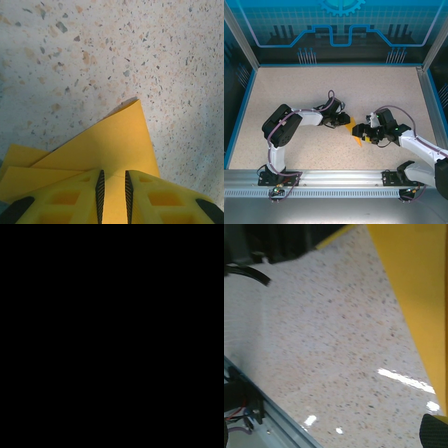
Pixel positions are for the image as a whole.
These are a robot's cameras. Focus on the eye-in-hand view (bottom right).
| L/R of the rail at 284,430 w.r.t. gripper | Left. |
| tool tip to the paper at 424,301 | 10.4 cm. |
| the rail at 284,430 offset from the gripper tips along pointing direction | 18.9 cm. |
